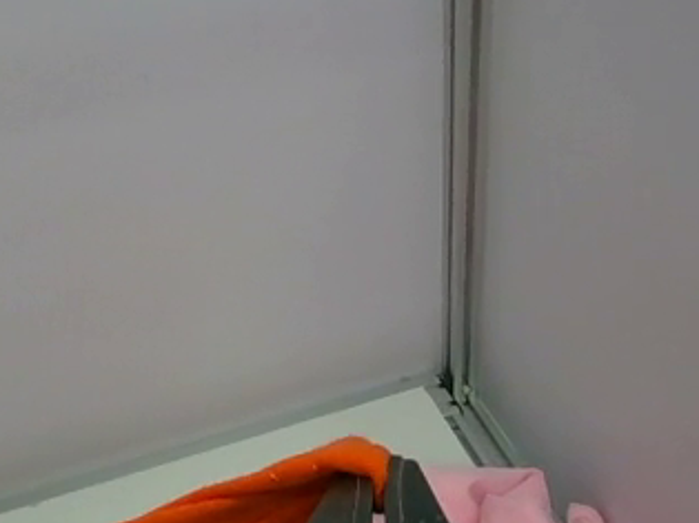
How far away from the viewer does the surface at 502,162 sit?
The surface at 502,162 appears at a camera distance of 75.7 centimetres.

How far away from the viewer does the surface at 582,131 sit?
The surface at 582,131 appears at a camera distance of 63.0 centimetres.

How far away from the viewer does the surface at 180,211 sit?
The surface at 180,211 appears at a camera distance of 74.7 centimetres.

How far away from the viewer does the surface at 94,83 sit?
The surface at 94,83 appears at a camera distance of 67.1 centimetres.

How far away from the viewer does the surface at 313,171 sit?
The surface at 313,171 appears at a camera distance of 77.5 centimetres.

How far away from the viewer does the surface at 234,149 sit?
The surface at 234,149 appears at a camera distance of 73.8 centimetres.

